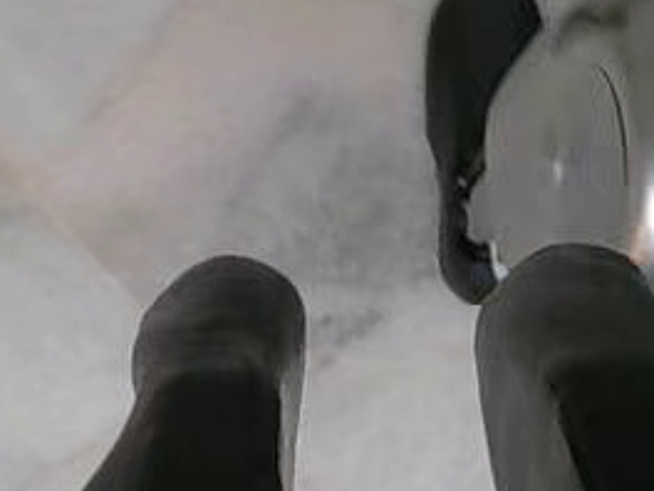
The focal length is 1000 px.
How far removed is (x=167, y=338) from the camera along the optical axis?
0.09 m

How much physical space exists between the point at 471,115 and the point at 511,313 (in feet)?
1.47

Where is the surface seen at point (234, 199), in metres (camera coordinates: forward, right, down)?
(0.579, -0.054, -0.027)

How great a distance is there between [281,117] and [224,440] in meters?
0.51

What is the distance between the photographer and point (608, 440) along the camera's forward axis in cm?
6.8

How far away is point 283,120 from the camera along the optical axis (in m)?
0.57

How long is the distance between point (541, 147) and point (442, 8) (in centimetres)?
27.1

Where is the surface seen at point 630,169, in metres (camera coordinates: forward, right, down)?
(0.232, 0.071, -0.018)

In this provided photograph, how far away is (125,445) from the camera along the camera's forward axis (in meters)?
0.07

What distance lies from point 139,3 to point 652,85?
0.40 metres

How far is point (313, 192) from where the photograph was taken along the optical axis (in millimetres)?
575

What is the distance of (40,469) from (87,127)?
0.22 m

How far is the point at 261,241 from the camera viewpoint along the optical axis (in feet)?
1.91

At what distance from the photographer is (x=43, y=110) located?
0.58 meters

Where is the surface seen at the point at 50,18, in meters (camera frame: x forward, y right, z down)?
(0.568, -0.159, -0.131)

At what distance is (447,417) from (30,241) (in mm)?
272

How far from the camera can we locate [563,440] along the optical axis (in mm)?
70

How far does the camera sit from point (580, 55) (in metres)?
0.27
